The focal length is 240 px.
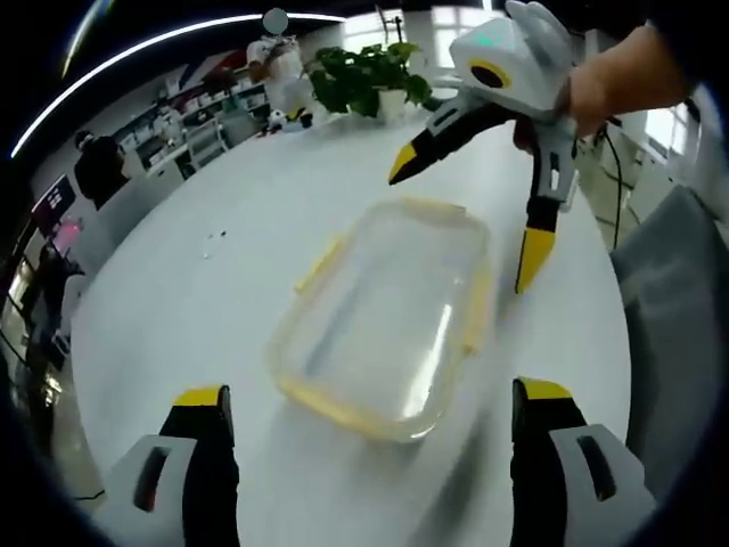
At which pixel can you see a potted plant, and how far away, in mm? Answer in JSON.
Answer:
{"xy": [370, 74], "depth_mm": 465}

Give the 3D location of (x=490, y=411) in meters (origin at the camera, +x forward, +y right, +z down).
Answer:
(0.146, 0.091, 0.104)

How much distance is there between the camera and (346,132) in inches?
24.00

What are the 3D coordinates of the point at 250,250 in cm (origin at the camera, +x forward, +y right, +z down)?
(30.4, -16.7, -3.4)

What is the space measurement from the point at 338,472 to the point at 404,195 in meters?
0.341

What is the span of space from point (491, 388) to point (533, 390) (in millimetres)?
94

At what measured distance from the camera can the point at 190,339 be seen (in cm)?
21.8

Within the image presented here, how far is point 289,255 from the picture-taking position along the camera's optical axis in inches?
11.20

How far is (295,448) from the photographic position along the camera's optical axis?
0.145m

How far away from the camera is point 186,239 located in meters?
0.362

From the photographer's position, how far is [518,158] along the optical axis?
1.358 feet

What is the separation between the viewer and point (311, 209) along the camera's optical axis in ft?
1.137

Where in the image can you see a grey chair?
[671,331]

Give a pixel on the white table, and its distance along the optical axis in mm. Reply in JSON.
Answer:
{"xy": [194, 308], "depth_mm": 248}

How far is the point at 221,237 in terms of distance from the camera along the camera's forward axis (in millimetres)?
340

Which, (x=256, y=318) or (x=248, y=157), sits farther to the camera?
(x=248, y=157)

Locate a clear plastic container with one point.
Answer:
[386,308]

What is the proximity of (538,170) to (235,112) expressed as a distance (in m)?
2.594

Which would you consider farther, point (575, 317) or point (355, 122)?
point (355, 122)

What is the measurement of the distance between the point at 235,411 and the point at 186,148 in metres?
2.815

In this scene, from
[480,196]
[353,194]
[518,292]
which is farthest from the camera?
[353,194]
